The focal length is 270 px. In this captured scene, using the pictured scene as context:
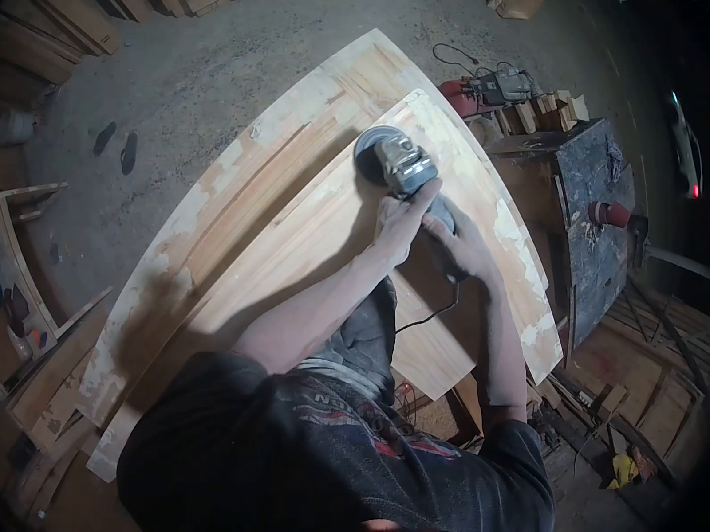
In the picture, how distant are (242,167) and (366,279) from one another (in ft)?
1.66

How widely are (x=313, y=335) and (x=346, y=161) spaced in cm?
28.8

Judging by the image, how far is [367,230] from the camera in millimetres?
483

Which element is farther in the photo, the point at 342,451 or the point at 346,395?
the point at 346,395

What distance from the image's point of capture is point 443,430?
171.4 cm

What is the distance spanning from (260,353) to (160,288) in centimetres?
61.4

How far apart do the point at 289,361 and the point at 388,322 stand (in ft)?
1.32

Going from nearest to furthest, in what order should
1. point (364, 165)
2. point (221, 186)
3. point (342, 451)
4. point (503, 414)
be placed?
point (342, 451), point (503, 414), point (364, 165), point (221, 186)

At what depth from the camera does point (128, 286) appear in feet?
2.21

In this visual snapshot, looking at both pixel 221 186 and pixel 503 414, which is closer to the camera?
pixel 503 414

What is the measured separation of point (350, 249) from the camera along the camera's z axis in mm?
488

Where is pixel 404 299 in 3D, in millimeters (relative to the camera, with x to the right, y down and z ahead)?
(168, 113, 898)

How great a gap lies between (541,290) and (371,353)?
0.50 meters

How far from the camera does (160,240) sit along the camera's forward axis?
25.77 inches

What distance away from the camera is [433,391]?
105.0 cm

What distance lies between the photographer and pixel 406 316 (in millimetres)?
912

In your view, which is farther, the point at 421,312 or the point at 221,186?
the point at 421,312

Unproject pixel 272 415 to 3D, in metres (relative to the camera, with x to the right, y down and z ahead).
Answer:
(-0.068, 0.130, 0.202)

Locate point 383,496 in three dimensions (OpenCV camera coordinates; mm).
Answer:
(26, 172, 148)

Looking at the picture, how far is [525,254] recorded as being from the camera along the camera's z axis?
573mm

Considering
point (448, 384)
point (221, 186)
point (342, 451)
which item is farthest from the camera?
point (448, 384)

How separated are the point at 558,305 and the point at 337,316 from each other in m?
1.93

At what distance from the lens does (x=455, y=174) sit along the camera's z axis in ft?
1.59
